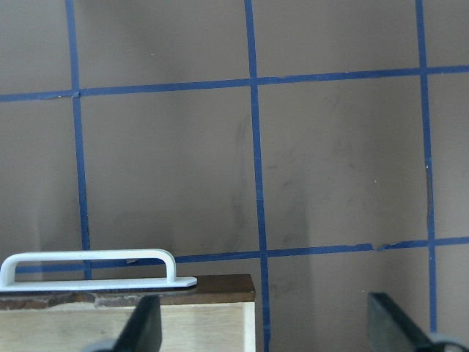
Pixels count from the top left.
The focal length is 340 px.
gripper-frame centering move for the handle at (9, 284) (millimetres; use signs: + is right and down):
[-231, 61]
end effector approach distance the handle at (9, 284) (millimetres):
161
